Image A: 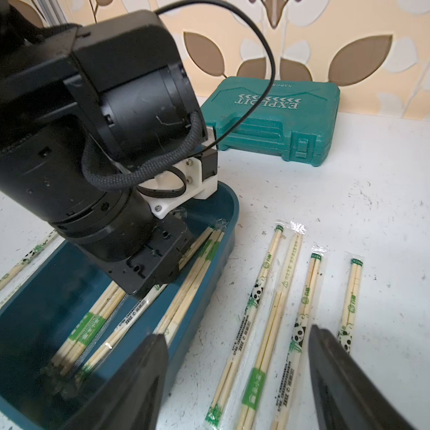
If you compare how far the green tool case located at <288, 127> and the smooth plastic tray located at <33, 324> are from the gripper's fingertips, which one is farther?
green tool case
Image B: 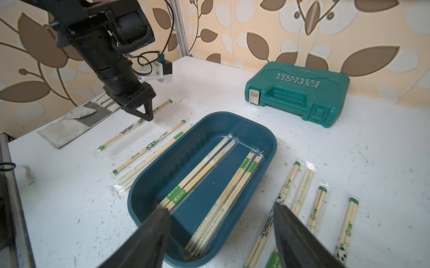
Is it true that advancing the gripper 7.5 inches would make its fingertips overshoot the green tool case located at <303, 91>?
no
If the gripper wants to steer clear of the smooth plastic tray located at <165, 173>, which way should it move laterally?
right
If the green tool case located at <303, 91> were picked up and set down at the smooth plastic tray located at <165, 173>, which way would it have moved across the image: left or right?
left
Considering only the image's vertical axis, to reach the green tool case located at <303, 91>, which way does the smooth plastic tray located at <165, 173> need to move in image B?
up
